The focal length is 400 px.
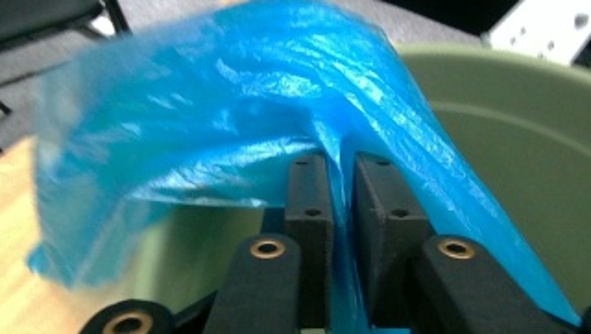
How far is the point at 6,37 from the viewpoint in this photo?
888 millimetres

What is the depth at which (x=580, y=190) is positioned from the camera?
178mm

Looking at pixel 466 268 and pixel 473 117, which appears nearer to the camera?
pixel 466 268

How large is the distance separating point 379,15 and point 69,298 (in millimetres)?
1558

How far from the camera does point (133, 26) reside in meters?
1.666

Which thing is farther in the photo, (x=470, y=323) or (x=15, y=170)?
(x=15, y=170)

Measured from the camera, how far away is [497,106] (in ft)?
0.616

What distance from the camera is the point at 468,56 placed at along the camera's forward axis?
0.183m

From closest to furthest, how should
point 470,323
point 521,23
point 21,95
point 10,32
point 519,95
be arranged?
point 470,323 → point 519,95 → point 521,23 → point 10,32 → point 21,95

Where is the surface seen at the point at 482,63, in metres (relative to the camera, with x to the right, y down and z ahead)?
(0.086, -0.047, 0.182)

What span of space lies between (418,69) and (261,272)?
154 millimetres

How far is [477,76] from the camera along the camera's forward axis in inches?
7.30

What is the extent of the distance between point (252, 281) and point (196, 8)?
1862 mm

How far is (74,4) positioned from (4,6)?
15.7 centimetres

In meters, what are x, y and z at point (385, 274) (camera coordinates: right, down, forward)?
(0.018, 0.021, 0.078)

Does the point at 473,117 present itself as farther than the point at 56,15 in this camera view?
No

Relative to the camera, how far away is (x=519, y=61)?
0.177 meters

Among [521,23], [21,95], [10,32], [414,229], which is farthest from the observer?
[21,95]

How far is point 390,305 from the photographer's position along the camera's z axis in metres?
0.079

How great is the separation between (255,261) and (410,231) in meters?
0.030

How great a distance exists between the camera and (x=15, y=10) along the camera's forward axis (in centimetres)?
92.2

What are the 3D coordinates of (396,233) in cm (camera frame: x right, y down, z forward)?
(1.9, 1.3, 7.5)

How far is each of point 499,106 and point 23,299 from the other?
0.364m
